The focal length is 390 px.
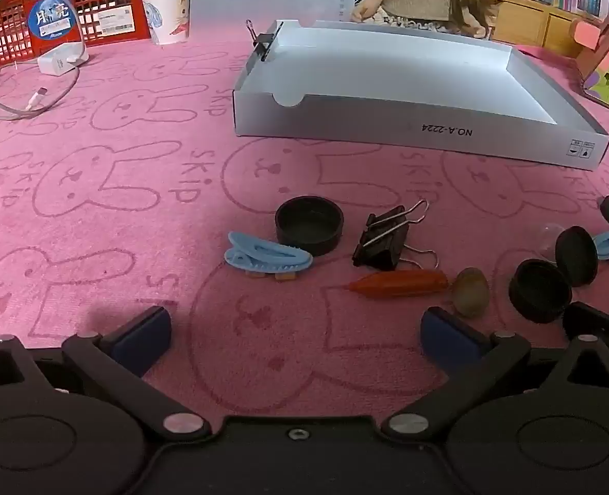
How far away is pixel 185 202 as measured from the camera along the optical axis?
213 mm

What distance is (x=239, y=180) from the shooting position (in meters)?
0.228

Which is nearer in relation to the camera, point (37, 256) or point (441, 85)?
point (37, 256)

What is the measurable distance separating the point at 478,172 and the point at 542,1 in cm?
48.4

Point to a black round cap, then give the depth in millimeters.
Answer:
(309, 224), 193 millimeters

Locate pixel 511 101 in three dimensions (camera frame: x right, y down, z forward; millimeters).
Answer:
(214, -146, 333)

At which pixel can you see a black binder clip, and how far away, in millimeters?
[385, 236], 179 millimeters

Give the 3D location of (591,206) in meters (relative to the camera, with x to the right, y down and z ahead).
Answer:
(0.211, -0.025, 0.224)

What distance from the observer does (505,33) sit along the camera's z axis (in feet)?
1.592

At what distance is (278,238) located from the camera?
0.190 metres

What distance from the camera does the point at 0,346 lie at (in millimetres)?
72

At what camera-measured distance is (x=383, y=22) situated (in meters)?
0.444

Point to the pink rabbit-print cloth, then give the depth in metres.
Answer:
[93, 203], 0.211 metres

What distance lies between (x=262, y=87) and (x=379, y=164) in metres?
0.135

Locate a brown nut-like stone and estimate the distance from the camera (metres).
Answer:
[472,291], 0.156 metres

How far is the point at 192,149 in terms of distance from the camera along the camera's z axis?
252mm

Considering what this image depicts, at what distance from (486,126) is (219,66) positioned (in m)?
0.279

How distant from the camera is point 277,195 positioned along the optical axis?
219 millimetres

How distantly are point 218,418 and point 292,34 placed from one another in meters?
0.412

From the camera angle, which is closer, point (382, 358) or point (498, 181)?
point (382, 358)

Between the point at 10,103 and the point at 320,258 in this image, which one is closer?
the point at 320,258

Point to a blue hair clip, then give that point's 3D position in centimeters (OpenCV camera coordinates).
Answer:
(266, 256), at (-1.7, 0.4, 17.2)
